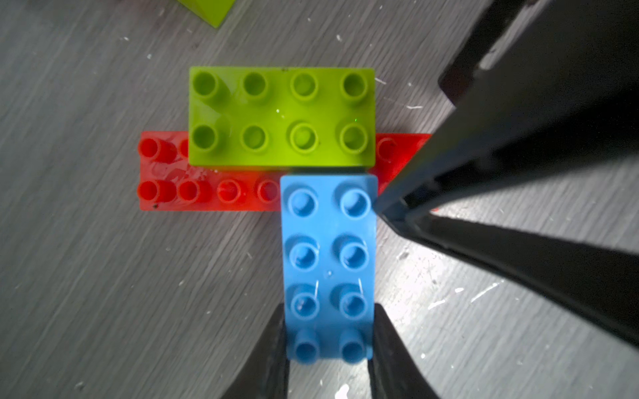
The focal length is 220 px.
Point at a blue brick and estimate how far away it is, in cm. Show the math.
Pixel: (329, 219)
Endpoints: (283, 269), (374, 268)
Apparent size = √((374 − 283)² + (269 − 268)²) = 91 px
True size ≈ 3.1 cm
Depth = focal length × true size ÷ apparent size = 220 × 3.1 ÷ 91 = 7.5 cm
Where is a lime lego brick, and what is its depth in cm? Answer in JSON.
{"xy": [283, 118], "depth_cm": 7.4}
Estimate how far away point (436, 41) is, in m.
0.115
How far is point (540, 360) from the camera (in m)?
0.115
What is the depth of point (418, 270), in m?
0.114
